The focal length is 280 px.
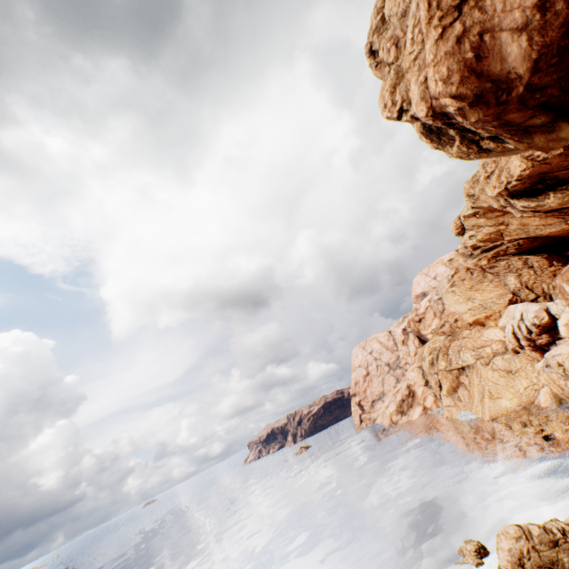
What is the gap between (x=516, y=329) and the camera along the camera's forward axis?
47.2 m

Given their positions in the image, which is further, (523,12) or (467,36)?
(467,36)

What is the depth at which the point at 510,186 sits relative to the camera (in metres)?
31.4

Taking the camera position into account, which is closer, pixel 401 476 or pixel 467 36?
pixel 467 36

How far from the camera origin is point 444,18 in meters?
12.7

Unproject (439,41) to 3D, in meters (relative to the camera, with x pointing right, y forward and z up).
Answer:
(7.19, 13.18, 11.26)

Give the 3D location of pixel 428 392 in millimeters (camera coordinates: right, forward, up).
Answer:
(34880, 68688, -26080)

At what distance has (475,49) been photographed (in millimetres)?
12375

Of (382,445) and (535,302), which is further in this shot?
(382,445)

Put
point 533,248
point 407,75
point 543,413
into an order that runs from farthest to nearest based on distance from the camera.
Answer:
point 533,248
point 543,413
point 407,75

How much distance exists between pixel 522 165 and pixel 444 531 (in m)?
35.7

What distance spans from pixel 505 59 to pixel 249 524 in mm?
74058

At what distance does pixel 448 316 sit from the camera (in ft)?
241

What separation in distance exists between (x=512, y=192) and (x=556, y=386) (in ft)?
90.3

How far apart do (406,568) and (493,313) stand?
48.5 metres

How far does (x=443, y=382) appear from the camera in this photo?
6200 centimetres

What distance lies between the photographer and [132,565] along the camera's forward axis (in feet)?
233

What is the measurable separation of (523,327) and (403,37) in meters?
48.7

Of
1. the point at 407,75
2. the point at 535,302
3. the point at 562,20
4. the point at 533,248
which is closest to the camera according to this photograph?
the point at 562,20

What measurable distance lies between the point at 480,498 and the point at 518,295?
1476 inches

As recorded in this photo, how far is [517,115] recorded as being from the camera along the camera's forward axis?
13.5 m

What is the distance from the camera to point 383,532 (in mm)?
30516

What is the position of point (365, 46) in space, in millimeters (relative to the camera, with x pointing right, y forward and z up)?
(7484, 26172, 21878)
